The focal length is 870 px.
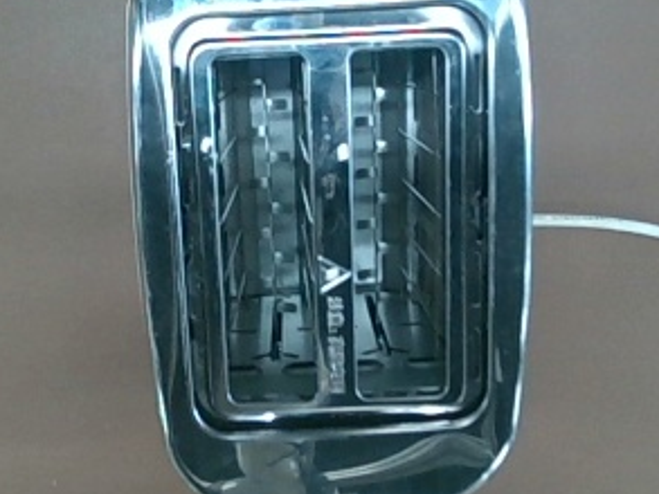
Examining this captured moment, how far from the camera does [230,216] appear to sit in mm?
382

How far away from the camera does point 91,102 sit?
19.70 inches

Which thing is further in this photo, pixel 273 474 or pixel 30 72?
pixel 30 72

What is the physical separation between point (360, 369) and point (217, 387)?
6.7 cm

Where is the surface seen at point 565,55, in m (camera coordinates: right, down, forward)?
(0.136, -0.111, 0.510)

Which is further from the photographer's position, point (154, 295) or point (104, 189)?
point (104, 189)

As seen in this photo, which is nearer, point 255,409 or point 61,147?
point 255,409

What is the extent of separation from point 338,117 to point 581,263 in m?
0.26

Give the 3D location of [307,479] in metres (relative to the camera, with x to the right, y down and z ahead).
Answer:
(-0.010, 0.096, 0.363)

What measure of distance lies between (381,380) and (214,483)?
0.08 metres

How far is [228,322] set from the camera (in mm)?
360

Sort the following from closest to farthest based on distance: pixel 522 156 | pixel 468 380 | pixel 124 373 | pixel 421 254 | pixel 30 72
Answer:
pixel 522 156, pixel 468 380, pixel 421 254, pixel 30 72, pixel 124 373

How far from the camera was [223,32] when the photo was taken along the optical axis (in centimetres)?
32.1

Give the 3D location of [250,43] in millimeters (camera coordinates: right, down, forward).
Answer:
(-30, -76, 323)

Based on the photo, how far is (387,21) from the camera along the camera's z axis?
32.2 centimetres

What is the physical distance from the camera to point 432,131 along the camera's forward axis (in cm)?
36.1

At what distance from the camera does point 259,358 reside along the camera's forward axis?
1.318 feet

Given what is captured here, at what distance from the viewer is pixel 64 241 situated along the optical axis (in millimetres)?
518

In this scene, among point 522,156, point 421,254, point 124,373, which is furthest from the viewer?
point 124,373

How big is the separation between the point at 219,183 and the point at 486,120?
107mm

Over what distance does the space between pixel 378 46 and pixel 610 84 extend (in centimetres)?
23.9

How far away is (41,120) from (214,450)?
247mm

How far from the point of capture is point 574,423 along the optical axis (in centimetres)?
56.2
